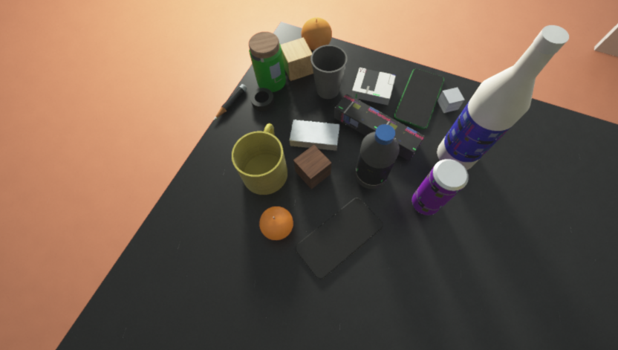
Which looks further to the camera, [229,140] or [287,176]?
[229,140]

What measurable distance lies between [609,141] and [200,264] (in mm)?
847

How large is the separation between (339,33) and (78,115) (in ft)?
5.11

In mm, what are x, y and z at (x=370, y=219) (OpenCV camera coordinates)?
(114, 83, 587)

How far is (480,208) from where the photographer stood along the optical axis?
1.958ft

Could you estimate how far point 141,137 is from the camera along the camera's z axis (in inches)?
65.72

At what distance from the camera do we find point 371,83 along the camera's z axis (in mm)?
694

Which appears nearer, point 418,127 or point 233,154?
point 233,154

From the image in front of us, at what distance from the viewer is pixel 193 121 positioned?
1.70m

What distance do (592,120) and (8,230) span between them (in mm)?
2191

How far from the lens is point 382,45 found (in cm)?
187.8

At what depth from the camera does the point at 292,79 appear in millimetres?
734

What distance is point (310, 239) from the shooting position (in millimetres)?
575

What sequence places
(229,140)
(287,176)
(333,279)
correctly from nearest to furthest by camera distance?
(333,279) → (287,176) → (229,140)

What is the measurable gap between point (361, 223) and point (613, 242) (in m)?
0.45

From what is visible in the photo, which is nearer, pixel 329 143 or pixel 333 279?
pixel 333 279

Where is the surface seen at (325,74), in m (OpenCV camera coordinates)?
(0.033, -0.200, 0.629)

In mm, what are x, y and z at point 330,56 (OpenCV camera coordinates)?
(45, -252, 673)

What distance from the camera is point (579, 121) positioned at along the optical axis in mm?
667

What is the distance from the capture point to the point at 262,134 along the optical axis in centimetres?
58.4

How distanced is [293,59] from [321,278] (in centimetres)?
45.5

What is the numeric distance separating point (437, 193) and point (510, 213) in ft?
0.66

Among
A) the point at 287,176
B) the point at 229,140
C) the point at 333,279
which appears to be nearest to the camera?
the point at 333,279
